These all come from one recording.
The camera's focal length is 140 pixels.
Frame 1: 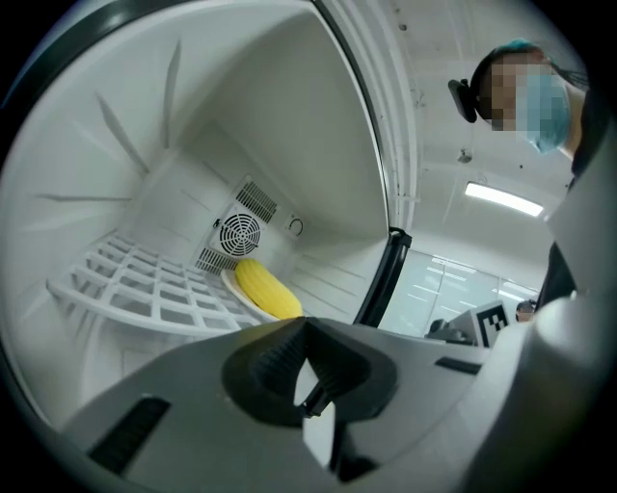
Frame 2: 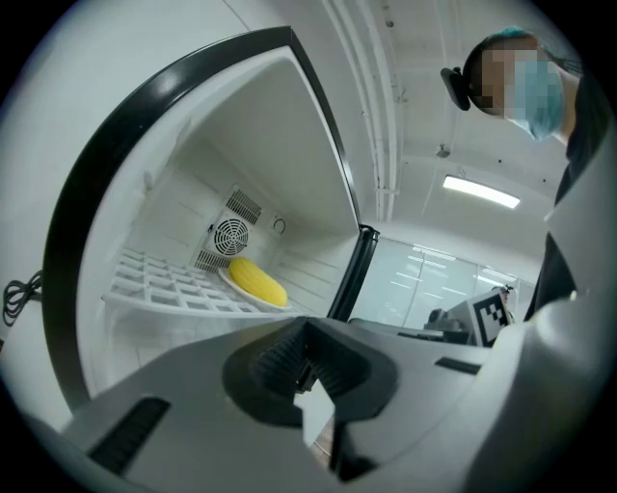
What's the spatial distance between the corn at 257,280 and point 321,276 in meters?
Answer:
Roughly 0.172m
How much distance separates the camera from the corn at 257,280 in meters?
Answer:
Roughly 0.246m
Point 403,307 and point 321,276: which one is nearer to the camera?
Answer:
Point 321,276
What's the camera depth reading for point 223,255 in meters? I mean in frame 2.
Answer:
Roughly 0.291m
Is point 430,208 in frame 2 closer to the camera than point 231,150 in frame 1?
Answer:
No
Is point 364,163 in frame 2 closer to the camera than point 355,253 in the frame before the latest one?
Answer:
No
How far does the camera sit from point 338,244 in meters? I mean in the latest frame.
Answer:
Roughly 0.376m
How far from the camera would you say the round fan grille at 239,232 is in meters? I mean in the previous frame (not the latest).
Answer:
Roughly 0.253m
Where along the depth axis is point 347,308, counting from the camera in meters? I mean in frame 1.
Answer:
Roughly 0.277m
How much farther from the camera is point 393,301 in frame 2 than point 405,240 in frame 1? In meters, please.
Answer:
2.232m
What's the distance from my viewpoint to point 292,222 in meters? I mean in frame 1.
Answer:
Roughly 0.355m
